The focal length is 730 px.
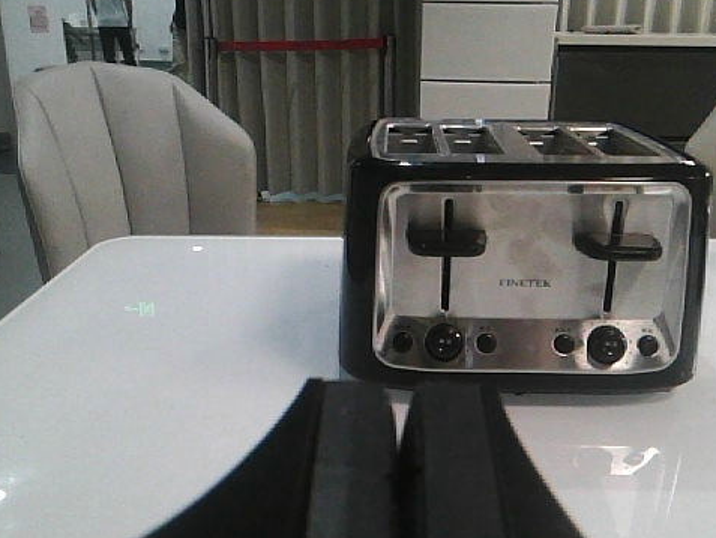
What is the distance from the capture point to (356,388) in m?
0.113

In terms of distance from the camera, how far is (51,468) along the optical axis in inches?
18.24

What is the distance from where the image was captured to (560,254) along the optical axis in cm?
49.5

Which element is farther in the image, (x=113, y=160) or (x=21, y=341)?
(x=113, y=160)

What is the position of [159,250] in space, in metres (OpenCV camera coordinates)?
(-0.231, -0.022, 0.880)

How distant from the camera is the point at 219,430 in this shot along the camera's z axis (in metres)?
0.501

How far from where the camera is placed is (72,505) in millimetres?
429

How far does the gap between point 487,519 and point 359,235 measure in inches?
16.76

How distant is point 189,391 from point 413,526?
1.613ft

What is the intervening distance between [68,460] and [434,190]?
28.7cm

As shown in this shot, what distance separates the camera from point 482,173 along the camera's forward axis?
1.586 ft

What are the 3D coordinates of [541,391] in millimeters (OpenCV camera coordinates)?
(130, 87, 518)

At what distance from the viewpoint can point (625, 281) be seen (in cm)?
49.6

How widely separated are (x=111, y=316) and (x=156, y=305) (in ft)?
0.138

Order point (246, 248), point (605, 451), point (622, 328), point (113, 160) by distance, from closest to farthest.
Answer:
point (605, 451)
point (622, 328)
point (246, 248)
point (113, 160)

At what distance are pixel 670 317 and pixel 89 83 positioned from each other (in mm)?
1309

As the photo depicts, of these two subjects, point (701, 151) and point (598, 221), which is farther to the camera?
point (701, 151)

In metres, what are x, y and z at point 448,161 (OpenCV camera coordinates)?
(0.060, -0.072, 0.490)

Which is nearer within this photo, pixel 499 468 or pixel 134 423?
pixel 499 468

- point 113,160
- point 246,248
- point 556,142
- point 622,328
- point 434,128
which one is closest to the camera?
point 622,328

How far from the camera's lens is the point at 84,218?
1.463 meters

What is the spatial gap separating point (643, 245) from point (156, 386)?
1.187 feet

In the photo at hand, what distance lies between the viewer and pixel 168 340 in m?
0.642
